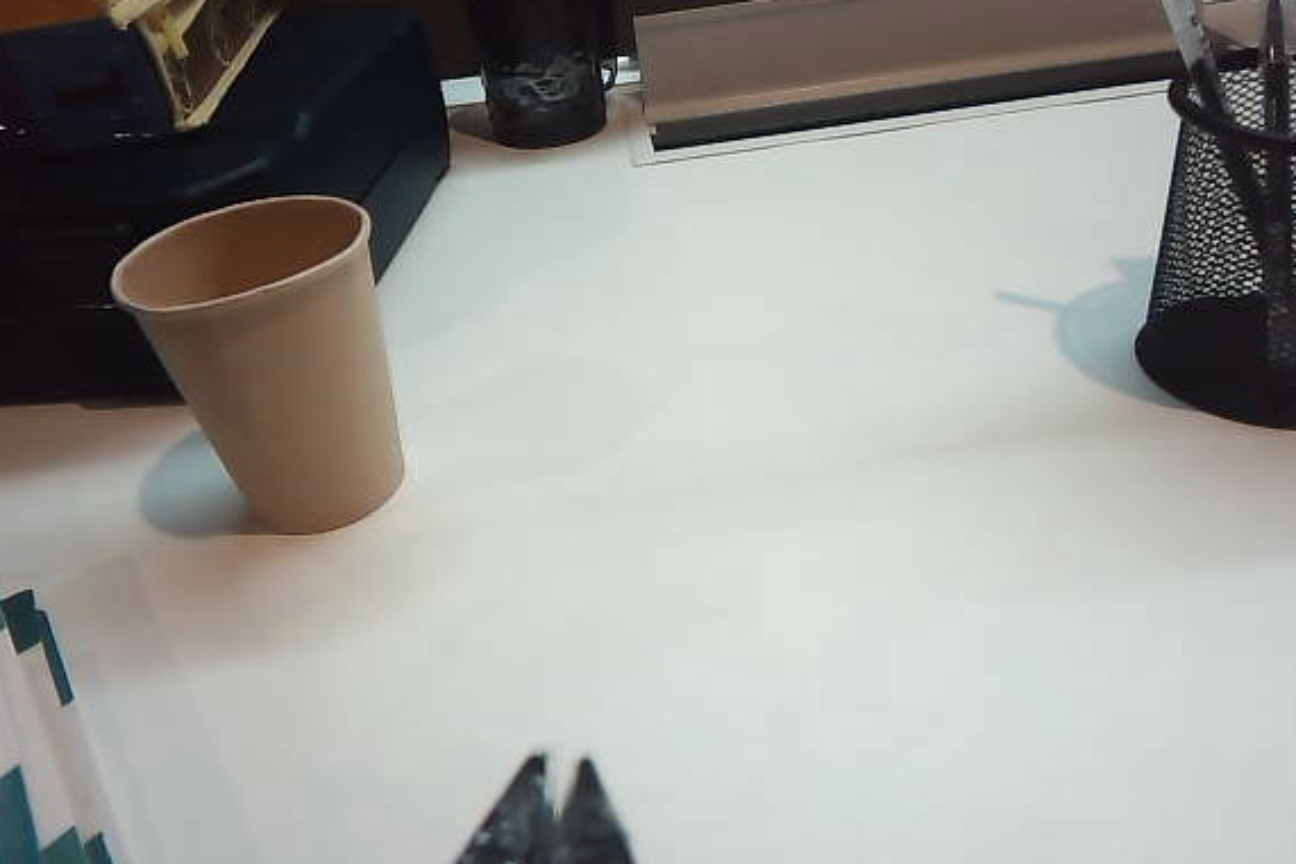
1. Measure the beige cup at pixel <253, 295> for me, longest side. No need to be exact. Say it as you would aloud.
eleven centimetres
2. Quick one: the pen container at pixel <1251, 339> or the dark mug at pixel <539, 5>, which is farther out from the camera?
the dark mug
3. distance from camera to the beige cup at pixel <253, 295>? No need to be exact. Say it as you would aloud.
twenty-nine centimetres
